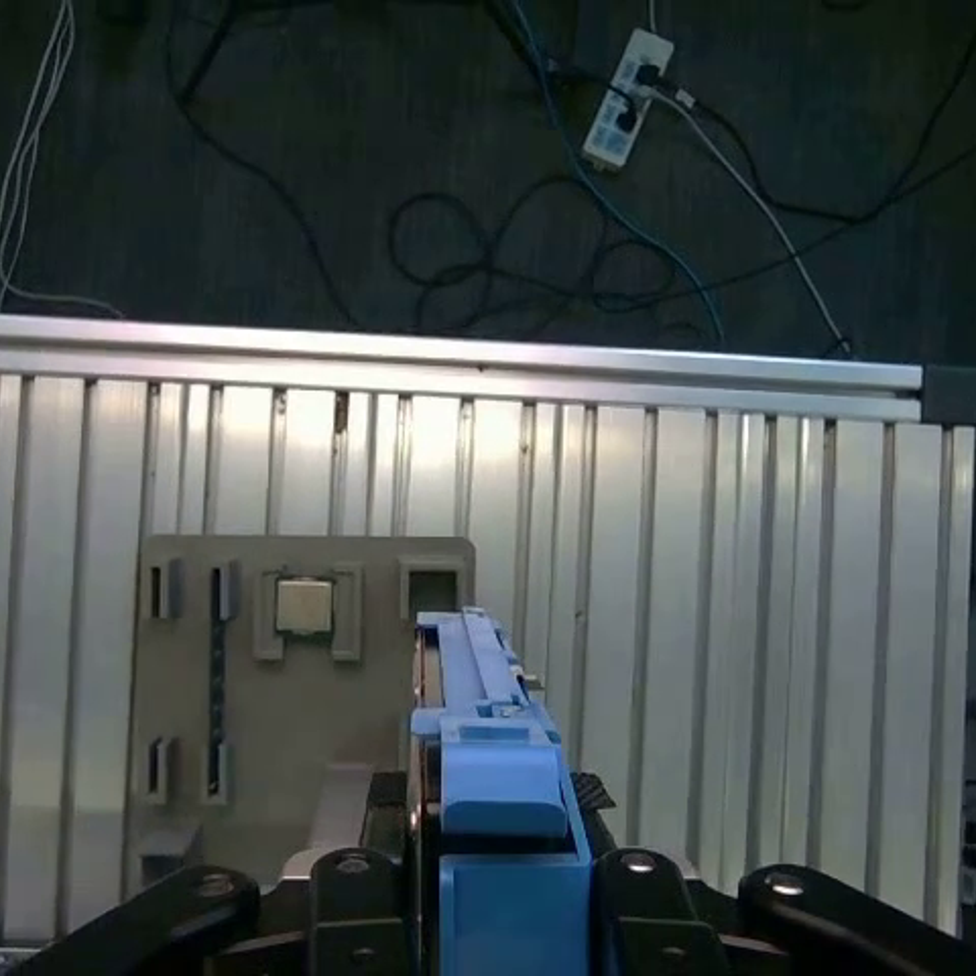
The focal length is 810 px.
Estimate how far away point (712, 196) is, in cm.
138.7
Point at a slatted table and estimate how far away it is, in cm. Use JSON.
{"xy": [757, 613], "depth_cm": 52.3}
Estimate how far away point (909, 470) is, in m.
0.527
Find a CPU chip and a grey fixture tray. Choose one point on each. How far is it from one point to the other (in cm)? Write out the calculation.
CPU chip: at (306, 606), depth ≈ 49.1 cm
Grey fixture tray: at (190, 674), depth ≈ 49.7 cm
Offset across the image ≈ 8.4 cm
Depth offset = 49.7 - 49.1 = 0.6 cm
Distance = √(offset across the image² + depth offset²) = √(8.4² + 0.6²) = 8.4 cm
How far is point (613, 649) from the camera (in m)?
0.518
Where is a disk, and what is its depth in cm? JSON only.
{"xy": [470, 682], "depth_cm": 18.1}
